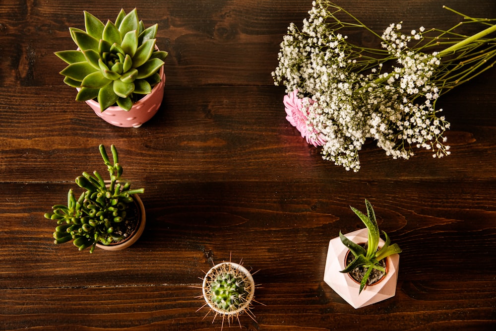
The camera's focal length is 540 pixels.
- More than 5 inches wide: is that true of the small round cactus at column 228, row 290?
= No.
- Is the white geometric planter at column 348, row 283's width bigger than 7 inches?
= No.
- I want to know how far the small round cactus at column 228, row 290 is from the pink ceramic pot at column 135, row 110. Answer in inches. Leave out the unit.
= 8.7
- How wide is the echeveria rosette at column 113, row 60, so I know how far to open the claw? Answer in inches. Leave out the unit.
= 4.4
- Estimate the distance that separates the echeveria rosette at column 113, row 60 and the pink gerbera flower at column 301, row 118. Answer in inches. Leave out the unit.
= 8.8
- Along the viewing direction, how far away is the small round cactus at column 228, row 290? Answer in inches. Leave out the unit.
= 22.7
